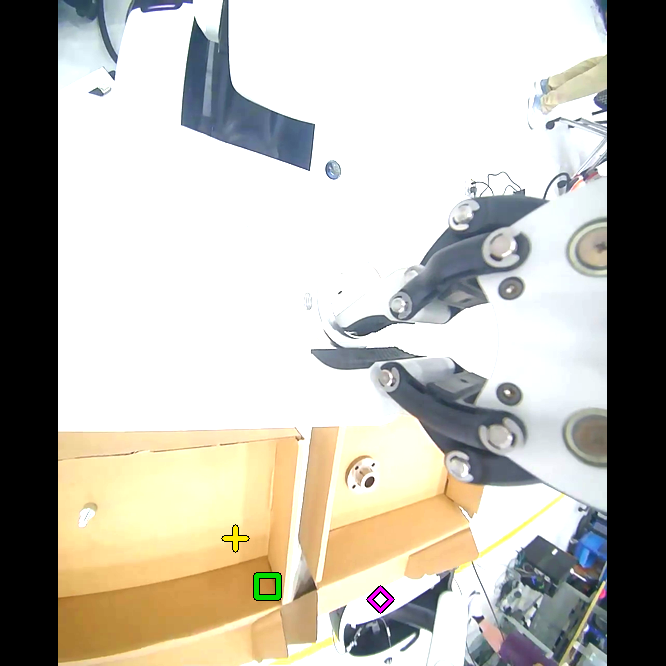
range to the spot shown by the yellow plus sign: 29.9 centimeters
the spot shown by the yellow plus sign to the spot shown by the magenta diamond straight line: 126.0 centimeters
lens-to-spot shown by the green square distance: 28.5 centimeters
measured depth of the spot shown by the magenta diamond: 106.6 centimeters
